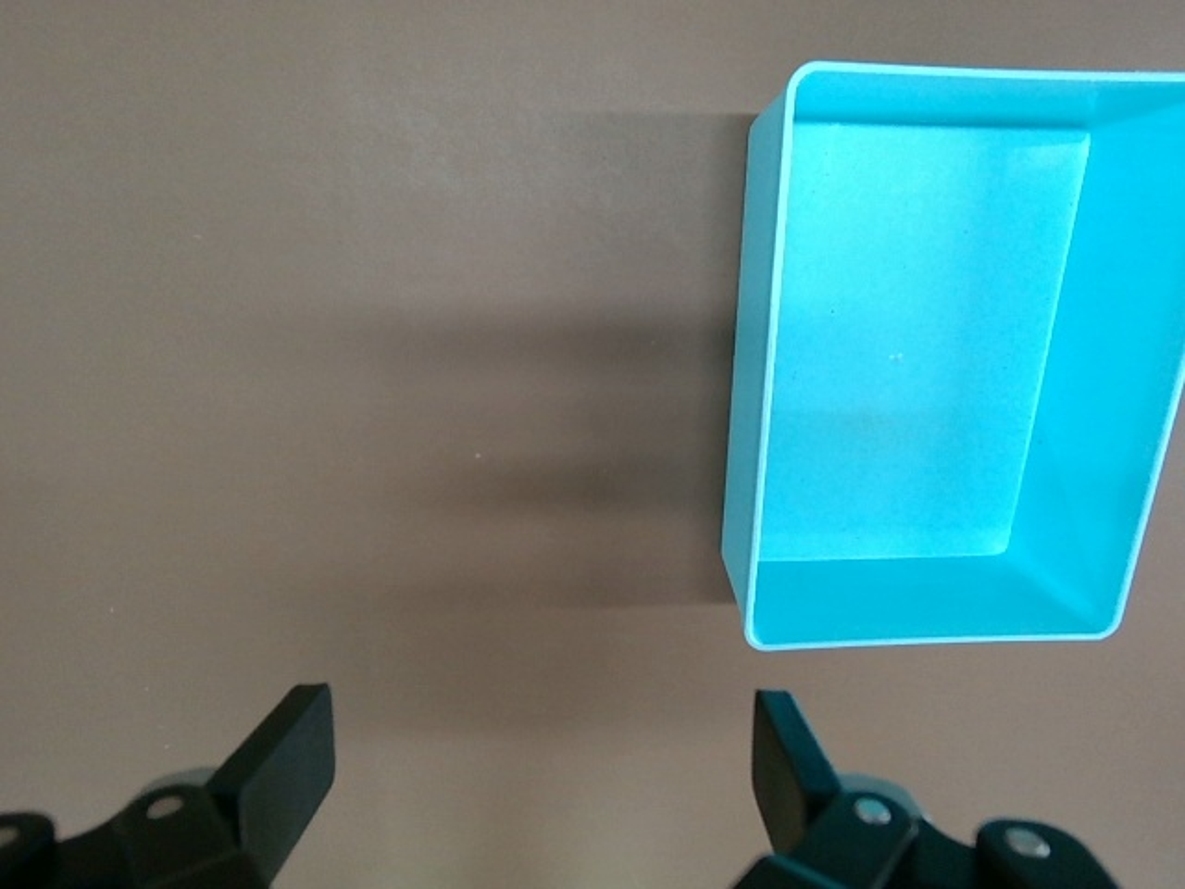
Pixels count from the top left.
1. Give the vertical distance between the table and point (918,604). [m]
0.066 meters.
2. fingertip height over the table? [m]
0.333 meters.
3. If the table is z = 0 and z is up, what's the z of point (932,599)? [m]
0.061 meters.
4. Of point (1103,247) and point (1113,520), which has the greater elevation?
Point (1113,520).
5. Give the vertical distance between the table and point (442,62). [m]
0.000 meters.
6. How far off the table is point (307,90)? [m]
0.000 meters.
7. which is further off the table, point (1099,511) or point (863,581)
Point (1099,511).
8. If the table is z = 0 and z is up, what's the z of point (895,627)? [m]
0.092 meters.
